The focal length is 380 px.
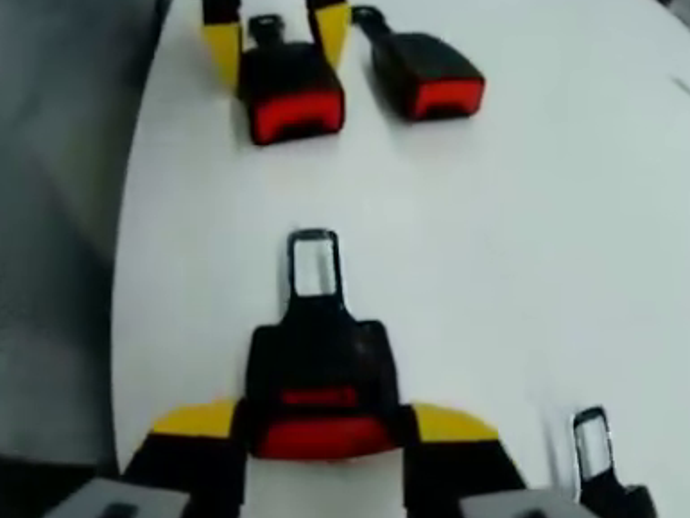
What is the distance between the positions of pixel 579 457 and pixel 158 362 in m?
0.180

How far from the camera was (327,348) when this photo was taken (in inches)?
5.05

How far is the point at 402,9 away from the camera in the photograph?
28.7 cm

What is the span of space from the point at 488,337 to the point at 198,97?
21.2 centimetres

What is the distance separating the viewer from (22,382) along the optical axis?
0.099 meters

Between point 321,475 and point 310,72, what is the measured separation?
18.5cm

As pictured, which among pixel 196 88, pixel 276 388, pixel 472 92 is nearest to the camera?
pixel 276 388

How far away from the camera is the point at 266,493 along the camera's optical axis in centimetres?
11.8

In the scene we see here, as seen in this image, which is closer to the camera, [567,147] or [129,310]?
[129,310]

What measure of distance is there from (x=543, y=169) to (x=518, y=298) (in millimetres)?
91

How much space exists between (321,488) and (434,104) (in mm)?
193

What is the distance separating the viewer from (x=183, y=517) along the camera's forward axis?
0.053m

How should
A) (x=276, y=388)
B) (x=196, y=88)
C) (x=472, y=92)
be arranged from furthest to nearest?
1. (x=196, y=88)
2. (x=472, y=92)
3. (x=276, y=388)

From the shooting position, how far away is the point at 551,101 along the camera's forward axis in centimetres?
23.9

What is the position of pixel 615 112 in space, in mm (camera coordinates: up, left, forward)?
(121, -236, 248)

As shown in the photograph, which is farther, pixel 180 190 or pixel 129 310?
pixel 180 190

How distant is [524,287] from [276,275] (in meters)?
0.113

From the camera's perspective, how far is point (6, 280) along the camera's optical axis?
108 millimetres

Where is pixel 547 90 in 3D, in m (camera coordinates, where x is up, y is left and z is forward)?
(0.128, -0.161, 0.246)

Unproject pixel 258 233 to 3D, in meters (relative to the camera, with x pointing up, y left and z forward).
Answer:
(0.011, 0.039, 0.168)

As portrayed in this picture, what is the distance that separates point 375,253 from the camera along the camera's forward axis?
0.549 ft

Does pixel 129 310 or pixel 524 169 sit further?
pixel 524 169

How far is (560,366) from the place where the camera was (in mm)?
147
